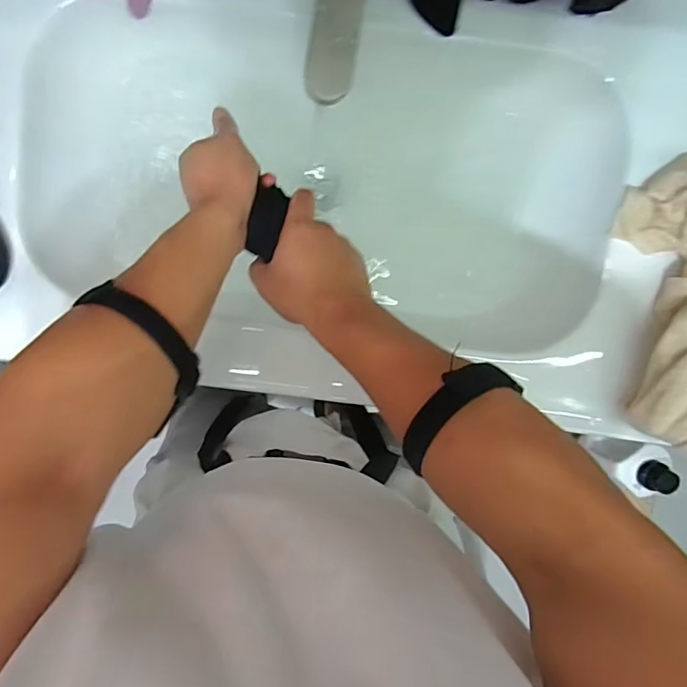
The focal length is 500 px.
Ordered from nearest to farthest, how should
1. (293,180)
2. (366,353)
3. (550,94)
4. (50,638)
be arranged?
(50,638), (366,353), (550,94), (293,180)

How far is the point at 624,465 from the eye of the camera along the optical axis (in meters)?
1.089

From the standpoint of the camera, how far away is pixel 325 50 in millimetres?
415

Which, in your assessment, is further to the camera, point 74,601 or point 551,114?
point 551,114

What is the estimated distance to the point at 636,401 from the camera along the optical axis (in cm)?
55.5

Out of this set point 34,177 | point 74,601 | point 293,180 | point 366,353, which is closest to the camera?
point 74,601

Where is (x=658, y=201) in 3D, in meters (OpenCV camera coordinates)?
(0.308, -0.141, 0.549)

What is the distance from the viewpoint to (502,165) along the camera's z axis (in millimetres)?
596

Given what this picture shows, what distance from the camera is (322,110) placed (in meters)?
0.590

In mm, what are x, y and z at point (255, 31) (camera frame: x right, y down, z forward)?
(-98, -332, 539)

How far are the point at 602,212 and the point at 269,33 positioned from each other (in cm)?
40.1

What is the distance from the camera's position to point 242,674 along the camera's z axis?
188 mm

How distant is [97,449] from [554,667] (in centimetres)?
26.0

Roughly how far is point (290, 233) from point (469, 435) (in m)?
0.230

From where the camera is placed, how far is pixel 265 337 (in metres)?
0.752

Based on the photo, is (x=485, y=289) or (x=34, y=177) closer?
(x=34, y=177)

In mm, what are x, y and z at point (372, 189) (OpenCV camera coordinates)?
(30, -185, 622)

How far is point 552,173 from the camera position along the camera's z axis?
1.914 ft

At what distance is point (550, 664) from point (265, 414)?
34.1cm

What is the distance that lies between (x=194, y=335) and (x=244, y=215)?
11.7cm

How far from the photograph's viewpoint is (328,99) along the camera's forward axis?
1.396 feet

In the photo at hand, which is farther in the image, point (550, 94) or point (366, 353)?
point (550, 94)

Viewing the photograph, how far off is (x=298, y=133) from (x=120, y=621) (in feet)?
1.783
